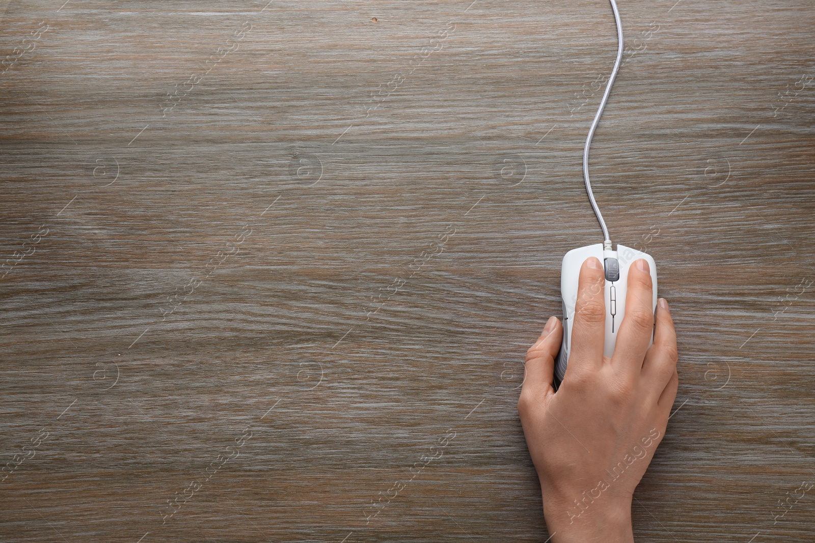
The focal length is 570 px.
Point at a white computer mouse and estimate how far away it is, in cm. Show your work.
Position in the image: (612, 294)
Endpoints: (557, 382), (623, 245)
Apparent size = sqrt((623 - 557)^2 + (382 - 245)^2) = 152 px
Real size: about 10.0 cm
Distance = focal length * real size / apparent size = 570 * 10.0 / 152 = 37.5 cm
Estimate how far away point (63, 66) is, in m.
0.427
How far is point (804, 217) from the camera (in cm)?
40.1
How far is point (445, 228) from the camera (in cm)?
40.6
